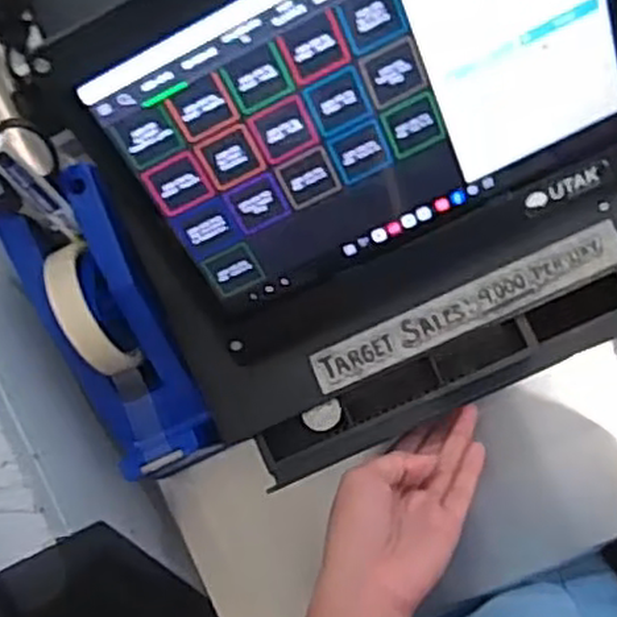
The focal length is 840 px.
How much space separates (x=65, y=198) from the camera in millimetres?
538

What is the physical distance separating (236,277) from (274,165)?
6.8cm

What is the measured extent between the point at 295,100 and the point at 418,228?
102mm

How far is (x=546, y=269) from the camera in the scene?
49.0cm

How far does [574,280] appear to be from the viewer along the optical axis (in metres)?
0.488

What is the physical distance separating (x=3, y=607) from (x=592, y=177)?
0.427 m

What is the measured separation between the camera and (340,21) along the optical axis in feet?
1.304

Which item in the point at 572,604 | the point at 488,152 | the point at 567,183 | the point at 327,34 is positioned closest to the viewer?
the point at 327,34

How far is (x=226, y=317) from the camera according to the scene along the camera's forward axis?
0.481 metres

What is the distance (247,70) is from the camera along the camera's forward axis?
0.403m

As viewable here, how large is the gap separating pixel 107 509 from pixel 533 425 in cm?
74.4

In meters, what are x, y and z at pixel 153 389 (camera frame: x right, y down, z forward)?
(-0.101, 0.055, 0.546)

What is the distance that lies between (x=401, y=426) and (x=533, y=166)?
171 millimetres

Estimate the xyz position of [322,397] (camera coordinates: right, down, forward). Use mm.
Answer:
(9, 56, 508)

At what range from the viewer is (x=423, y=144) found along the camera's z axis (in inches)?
17.33

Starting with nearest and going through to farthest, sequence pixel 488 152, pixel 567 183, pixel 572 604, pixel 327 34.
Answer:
pixel 327 34, pixel 567 183, pixel 572 604, pixel 488 152

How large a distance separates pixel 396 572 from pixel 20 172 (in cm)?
31.4

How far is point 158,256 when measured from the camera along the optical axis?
0.479 metres

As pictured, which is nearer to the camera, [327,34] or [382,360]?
[327,34]

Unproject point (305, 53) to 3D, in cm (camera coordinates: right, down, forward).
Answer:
(-0.1, -11.5, 40.3)

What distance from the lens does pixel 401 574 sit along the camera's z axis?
1.408ft
